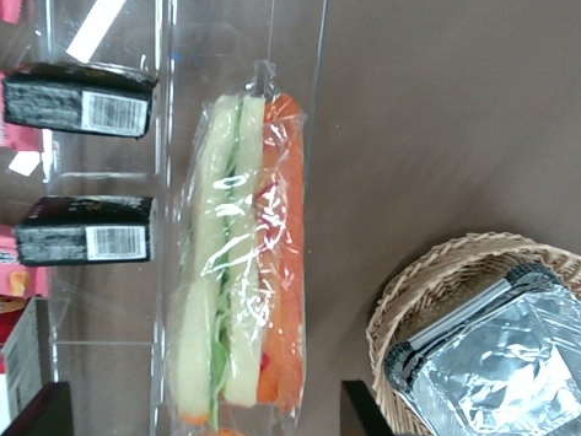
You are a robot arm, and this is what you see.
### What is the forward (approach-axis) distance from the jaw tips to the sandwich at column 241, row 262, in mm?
Close to 43 mm.

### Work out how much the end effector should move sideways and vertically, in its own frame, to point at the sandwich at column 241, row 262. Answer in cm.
You'd move 1.0 cm to the right and 3.3 cm up.

